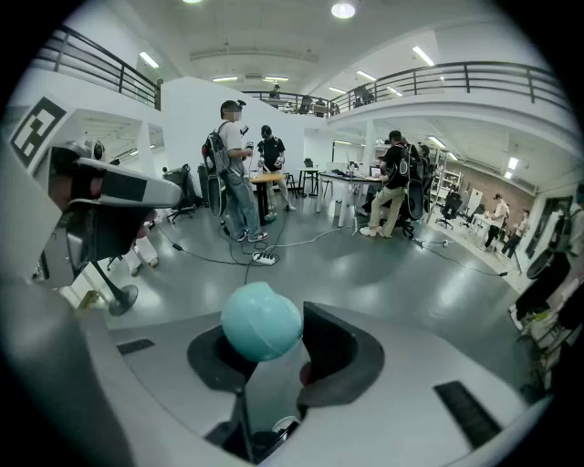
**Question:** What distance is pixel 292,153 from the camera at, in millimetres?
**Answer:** 3234 millimetres

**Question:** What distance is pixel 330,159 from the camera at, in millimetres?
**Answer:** 4878 millimetres

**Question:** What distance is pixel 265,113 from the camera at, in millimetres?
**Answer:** 2521 millimetres

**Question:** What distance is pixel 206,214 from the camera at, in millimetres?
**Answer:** 2545 millimetres

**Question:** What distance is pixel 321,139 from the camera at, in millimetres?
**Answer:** 4423 millimetres

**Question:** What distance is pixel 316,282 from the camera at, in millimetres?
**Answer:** 1178 millimetres

